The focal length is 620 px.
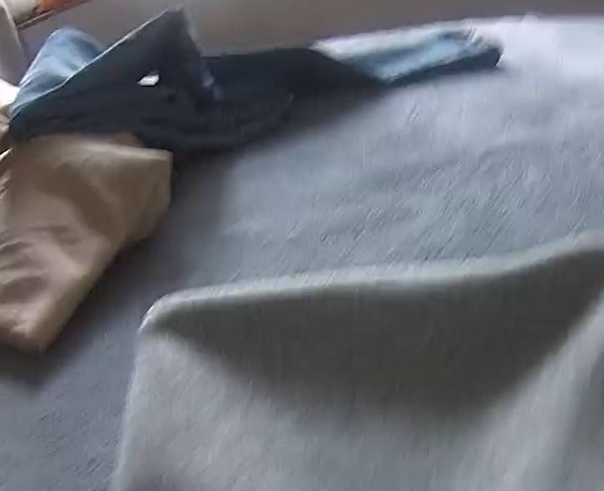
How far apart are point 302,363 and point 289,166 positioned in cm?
30.0

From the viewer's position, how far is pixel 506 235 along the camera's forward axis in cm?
36.1

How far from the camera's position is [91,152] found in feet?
1.538

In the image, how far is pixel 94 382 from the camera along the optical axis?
0.348 m

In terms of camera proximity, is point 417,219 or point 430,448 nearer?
point 430,448

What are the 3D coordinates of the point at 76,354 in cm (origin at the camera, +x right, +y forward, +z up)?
(-14.5, 37.6, -6.3)

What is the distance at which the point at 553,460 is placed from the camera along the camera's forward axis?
0.569ft

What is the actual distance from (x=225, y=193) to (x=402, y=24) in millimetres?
1102

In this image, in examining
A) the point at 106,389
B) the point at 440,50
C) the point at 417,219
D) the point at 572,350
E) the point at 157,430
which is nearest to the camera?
the point at 572,350

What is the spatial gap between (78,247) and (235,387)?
232 millimetres

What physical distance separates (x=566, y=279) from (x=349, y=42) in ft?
2.134

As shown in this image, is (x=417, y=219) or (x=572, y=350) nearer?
(x=572, y=350)

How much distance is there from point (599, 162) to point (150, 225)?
0.333m

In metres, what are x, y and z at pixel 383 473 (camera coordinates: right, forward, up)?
(0.027, 0.200, -0.077)

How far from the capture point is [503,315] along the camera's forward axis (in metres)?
0.219

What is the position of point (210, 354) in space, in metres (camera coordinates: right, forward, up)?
(-0.039, 0.258, -0.045)

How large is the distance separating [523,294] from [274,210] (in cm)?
26.6

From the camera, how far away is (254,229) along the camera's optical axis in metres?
0.443

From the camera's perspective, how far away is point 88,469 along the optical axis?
0.950ft

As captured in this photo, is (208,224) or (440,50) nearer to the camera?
(208,224)

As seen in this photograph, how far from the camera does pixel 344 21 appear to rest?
147.4 centimetres

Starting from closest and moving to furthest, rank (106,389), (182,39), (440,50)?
1. (106,389)
2. (182,39)
3. (440,50)

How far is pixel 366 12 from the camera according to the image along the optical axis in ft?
4.766
